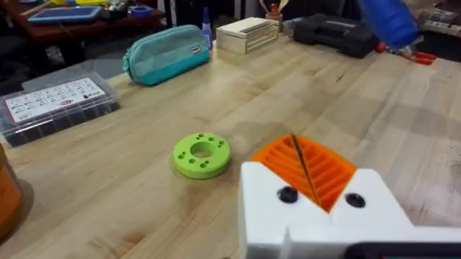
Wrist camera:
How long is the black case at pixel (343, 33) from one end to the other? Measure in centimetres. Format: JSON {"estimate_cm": 24.4}
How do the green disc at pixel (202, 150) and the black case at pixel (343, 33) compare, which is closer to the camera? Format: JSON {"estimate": "green disc"}
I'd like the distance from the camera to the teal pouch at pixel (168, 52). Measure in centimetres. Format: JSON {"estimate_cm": 62.9}
